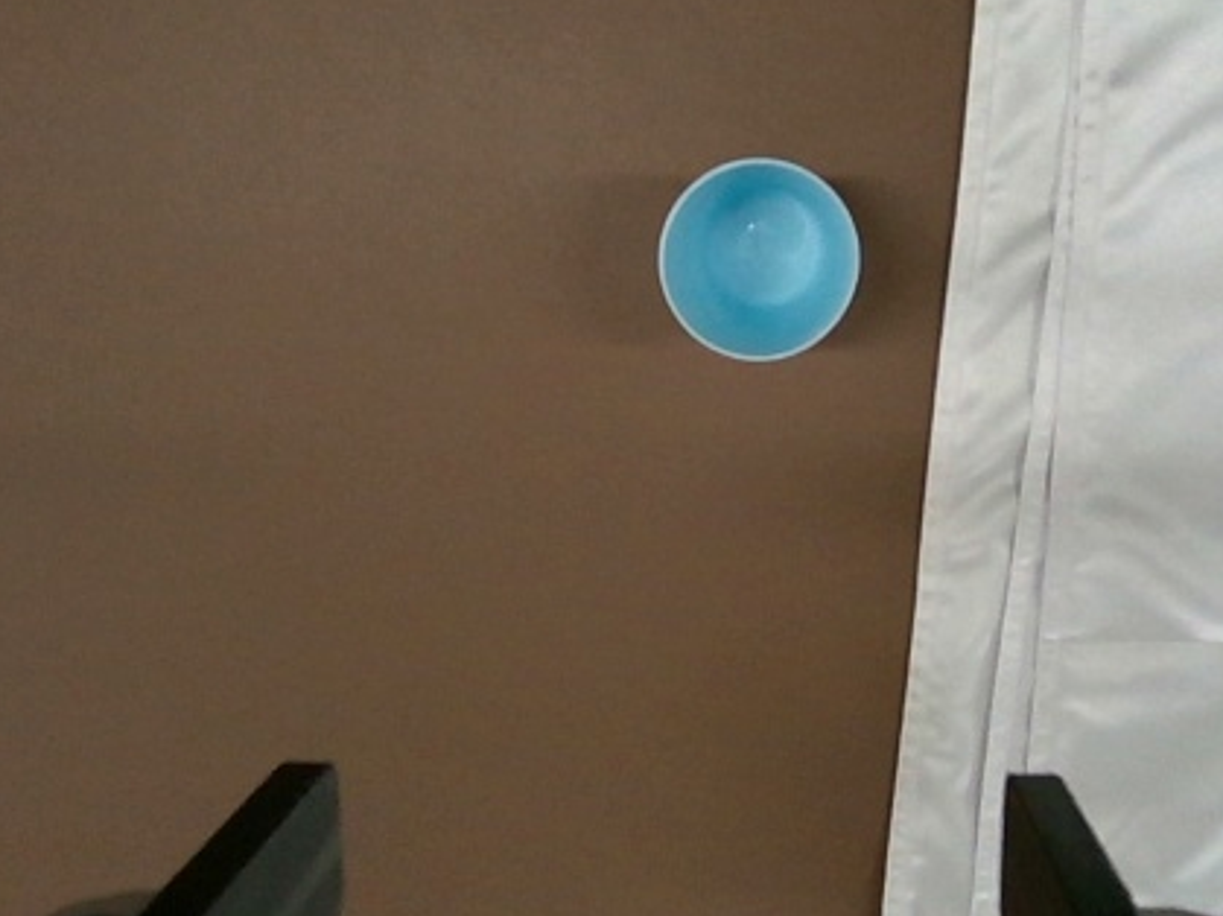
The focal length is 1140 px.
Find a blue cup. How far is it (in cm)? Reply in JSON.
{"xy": [757, 246], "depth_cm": 50.6}
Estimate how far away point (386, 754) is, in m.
0.564
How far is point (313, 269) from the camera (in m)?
0.521
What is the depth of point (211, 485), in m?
0.542
